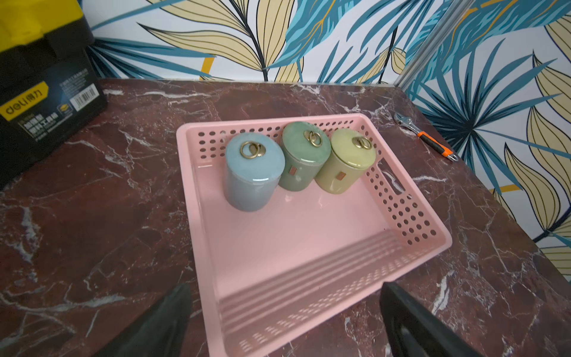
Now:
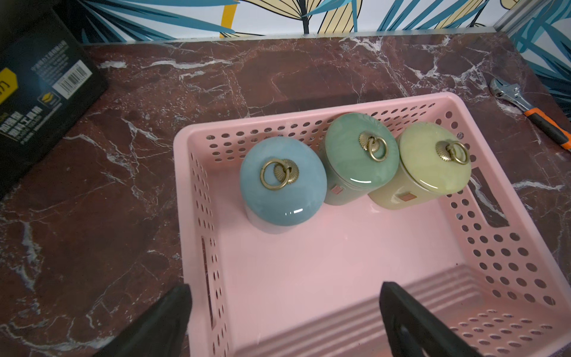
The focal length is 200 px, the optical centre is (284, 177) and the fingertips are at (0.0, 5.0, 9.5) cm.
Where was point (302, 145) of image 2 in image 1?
[267, 137]
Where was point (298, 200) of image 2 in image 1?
[266, 166]
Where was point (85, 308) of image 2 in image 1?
[83, 274]
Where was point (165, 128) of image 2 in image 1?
[156, 138]
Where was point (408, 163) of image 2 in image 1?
[337, 150]
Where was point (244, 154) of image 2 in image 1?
[224, 150]
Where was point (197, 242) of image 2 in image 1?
[198, 207]
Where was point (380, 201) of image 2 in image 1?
[325, 186]
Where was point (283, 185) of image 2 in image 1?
[256, 156]
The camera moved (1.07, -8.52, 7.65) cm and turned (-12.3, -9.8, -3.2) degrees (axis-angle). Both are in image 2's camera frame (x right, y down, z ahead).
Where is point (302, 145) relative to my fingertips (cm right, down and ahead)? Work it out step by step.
Match in image 1: (267, 137)
Lens distortion: small
Without the rotation = (267, 137) rotated by (12.3, 9.8, 3.2) degrees = (305, 89)
Parallax in y = 89 - 145 = -56 px
Pixels from centre = 89 - 177 = -88 px
Depth = (focal length · move down - pixels from centre · move ahead) / parallax = (200 · (-8.52) - (-88) · 7.65) / (-56) = (-1704 - (-673.2)) / (-56) = -1030.8 / (-56) = 18.4 cm
Right of the camera ≈ 1.6 cm
Down from the camera ≈ -2.7 cm
From the fingertips = (right, down, depth) - fingertips = (1.6, -2.7, 18.4) - (0.0, 5.0, 9.5) = (1.6, -7.7, 8.9) cm
Would the fingertips close on that exact spot? no
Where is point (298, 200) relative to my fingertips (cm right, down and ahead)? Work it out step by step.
Match in image 1: (266, 166)
Lens distortion: small
Without the rotation = (266, 166) rotated by (12.3, 9.8, 3.2) degrees = (302, 122)
Parallax in y = 122 - 200 = -78 px
Pixels from centre = 122 - 177 = -55 px
Depth = (focal length · move down - pixels from centre · move ahead) / parallax = (200 · (-8.52) - (-55) · 7.65) / (-78) = (-1704 - (-420.75)) / (-78) = -1283.25 / (-78) = 16.5 cm
Right of the camera = (x - centre x) · depth / focal length = (298 - 284) · 16.5 / 200 = 1.2 cm
Down from the camera = (y - centre y) · depth / focal length = (200 - 177) · 16.5 / 200 = 1.9 cm
From the fingertips = (right, down, depth) - fingertips = (1.2, 1.9, 16.5) - (0.0, 5.0, 9.5) = (1.2, -3.1, 7.0) cm
Would the fingertips close on that exact spot? no
